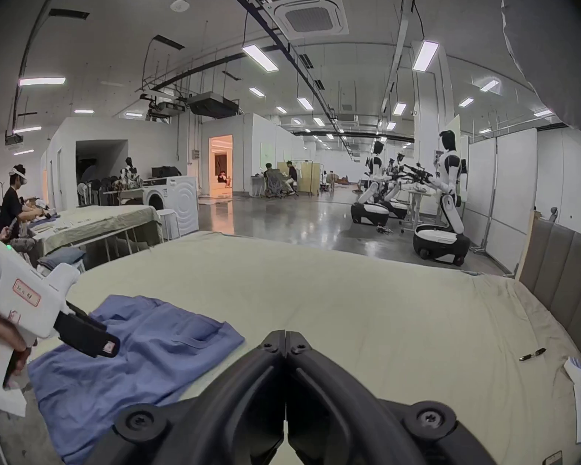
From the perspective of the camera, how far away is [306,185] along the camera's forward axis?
7.78 metres

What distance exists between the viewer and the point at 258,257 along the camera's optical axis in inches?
36.00

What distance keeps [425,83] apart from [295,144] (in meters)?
5.61

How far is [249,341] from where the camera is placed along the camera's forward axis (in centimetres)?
42.0

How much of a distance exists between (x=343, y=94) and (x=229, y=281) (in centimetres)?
905.3

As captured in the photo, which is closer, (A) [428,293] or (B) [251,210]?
(A) [428,293]

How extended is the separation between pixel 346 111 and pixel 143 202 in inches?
343.25

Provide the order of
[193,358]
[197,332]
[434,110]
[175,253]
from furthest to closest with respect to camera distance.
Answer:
[434,110] > [175,253] > [197,332] > [193,358]

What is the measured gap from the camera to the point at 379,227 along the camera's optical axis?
10.932 ft

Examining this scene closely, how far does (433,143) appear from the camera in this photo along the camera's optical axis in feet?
14.92

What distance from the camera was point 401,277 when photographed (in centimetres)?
76.6

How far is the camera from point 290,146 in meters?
8.45

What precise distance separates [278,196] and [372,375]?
718.6 centimetres

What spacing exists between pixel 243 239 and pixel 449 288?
1040 mm

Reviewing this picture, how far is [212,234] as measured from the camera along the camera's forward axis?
4.168 ft

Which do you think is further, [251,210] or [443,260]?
[251,210]

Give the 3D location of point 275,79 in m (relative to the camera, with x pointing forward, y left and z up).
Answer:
(6.884, 0.519, 6.028)

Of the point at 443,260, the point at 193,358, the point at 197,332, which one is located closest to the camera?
the point at 193,358

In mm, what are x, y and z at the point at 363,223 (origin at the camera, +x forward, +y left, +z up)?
(3912, -1407, 177)

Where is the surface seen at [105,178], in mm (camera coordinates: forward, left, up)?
(4940, 5937, 1871)

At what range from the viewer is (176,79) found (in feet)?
13.37

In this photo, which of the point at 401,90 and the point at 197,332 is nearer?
the point at 197,332

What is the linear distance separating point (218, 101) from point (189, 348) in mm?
7346
